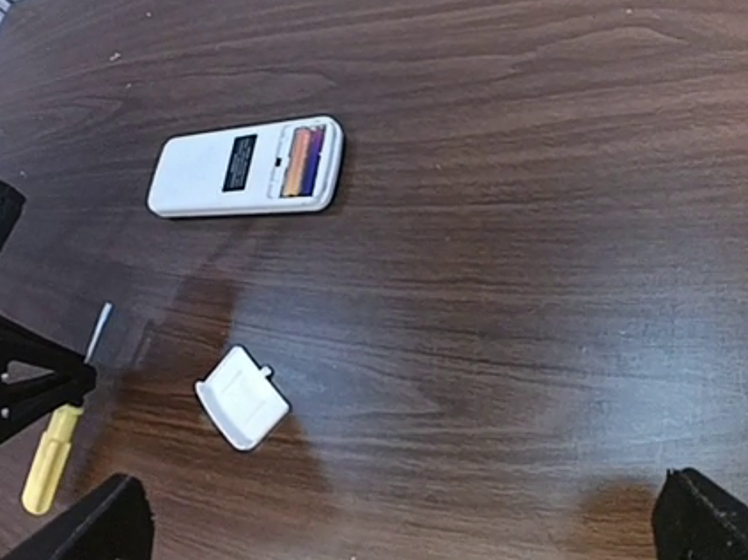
Q: hmm, the screwdriver near (54,449)... left of my hand or right?
A: left
Q: How much more must the gripper move forward for its fingers to be level with the screwdriver near (54,449) in mm? Number only.
A: 151
Q: Is the white remote control near (266,169) on the gripper's right or left side?
A: left
